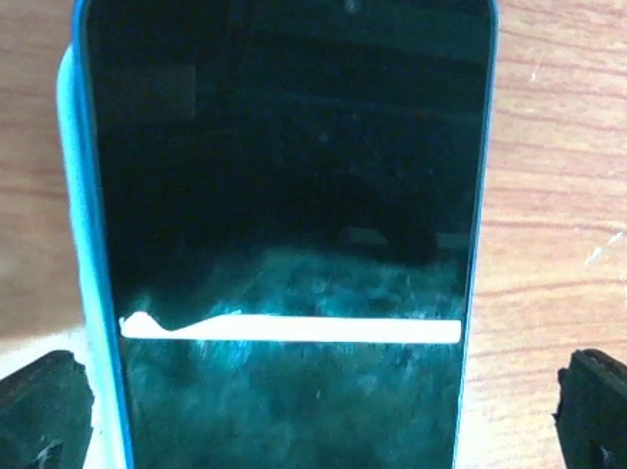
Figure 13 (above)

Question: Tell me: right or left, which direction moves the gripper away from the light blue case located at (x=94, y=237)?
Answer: Right.

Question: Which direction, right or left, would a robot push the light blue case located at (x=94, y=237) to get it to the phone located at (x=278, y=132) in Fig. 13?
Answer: Right.

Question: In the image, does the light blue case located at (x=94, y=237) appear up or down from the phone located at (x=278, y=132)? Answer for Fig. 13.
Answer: Down.

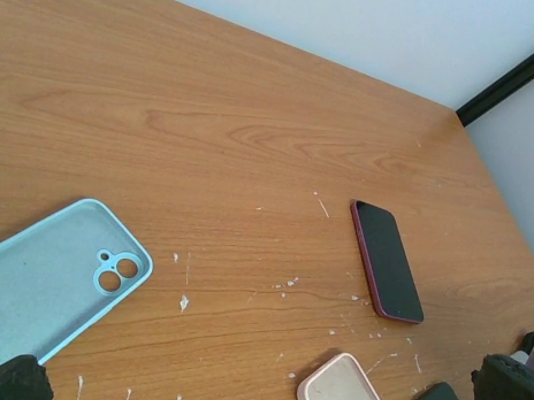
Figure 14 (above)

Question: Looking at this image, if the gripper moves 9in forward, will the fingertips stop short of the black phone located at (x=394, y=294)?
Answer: Yes.

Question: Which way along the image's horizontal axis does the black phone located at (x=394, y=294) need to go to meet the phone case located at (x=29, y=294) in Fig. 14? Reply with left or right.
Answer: Left.

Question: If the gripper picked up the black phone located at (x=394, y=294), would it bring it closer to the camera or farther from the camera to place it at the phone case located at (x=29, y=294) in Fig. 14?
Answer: Closer.

